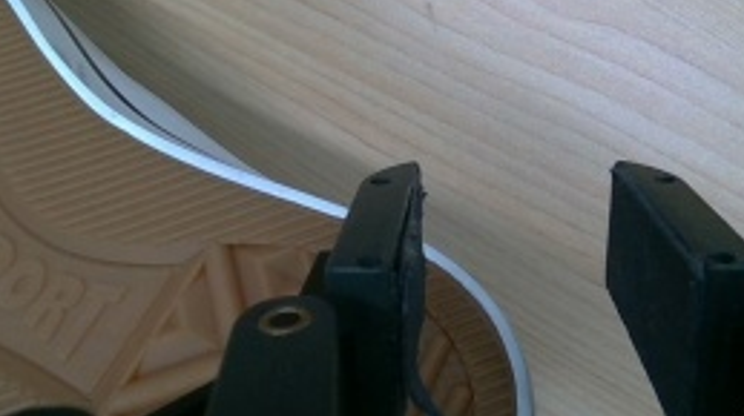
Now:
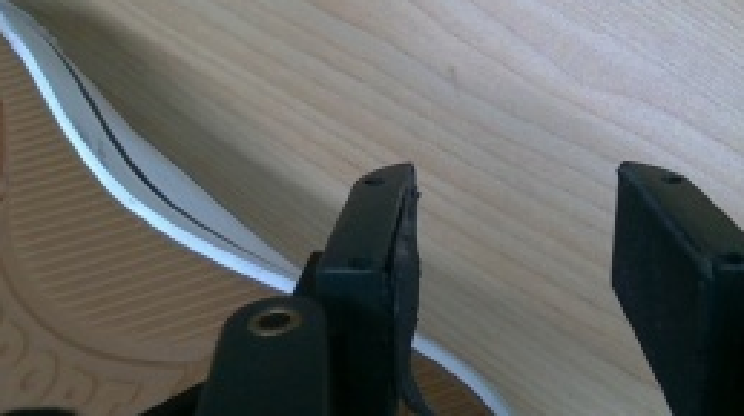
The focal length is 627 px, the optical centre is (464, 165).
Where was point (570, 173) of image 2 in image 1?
[548, 102]
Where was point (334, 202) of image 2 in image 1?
[318, 139]
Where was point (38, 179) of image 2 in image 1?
[20, 99]
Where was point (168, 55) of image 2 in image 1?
[147, 2]
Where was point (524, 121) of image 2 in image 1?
[501, 53]
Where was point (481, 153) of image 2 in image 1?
[460, 85]
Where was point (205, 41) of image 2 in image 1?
out of view
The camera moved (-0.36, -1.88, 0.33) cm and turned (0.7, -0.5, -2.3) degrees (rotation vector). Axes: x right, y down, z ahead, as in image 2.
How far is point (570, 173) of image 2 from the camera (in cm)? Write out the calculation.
Same point in image 1: (548, 102)
Lens distortion: small
With the camera's turn undone = (548, 102) rotated by (-0.7, 0.5, 2.3) degrees = (556, 113)
Parallax in y = 113 - 173 = -60 px
Pixels from centre = 113 - 165 = -52 px
Depth = (focal length * move down - pixels from centre * move ahead) / parallax = (627 * (-1.88) - (-52) * 0.33) / (-60) = (-1178.76 - (-17.16)) / (-60) = -1161.6 / (-60) = 19.4 cm
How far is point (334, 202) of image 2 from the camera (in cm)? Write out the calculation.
Same point in image 1: (318, 139)
Lens distortion: small
With the camera's turn undone = (318, 139) rotated by (-0.7, 0.5, 2.3) degrees = (325, 141)
Parallax in y = 141 - 202 = -61 px
Pixels from centre = 141 - 165 = -24 px
Depth = (focal length * move down - pixels from centre * move ahead) / parallax = (627 * (-1.88) - (-24) * 0.33) / (-61) = (-1178.76 - (-7.92)) / (-61) = -1170.84 / (-61) = 19.2 cm
